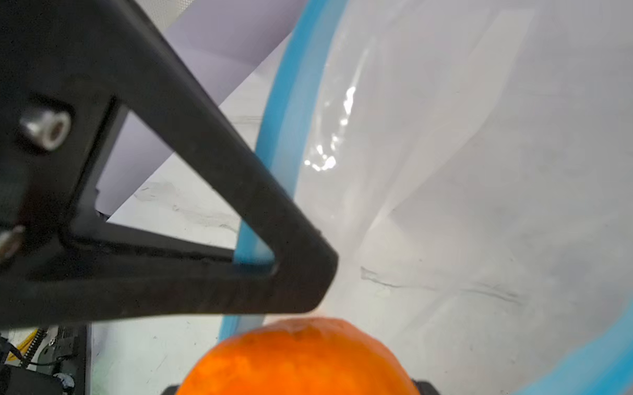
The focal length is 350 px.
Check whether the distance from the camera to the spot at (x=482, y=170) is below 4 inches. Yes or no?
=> No
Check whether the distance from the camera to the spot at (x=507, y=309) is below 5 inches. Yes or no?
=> No
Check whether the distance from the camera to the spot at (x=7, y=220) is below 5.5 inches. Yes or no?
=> Yes
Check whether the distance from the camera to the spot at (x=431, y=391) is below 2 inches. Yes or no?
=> No
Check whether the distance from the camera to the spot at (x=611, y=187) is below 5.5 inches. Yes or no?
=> No
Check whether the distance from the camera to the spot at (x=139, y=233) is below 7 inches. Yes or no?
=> Yes
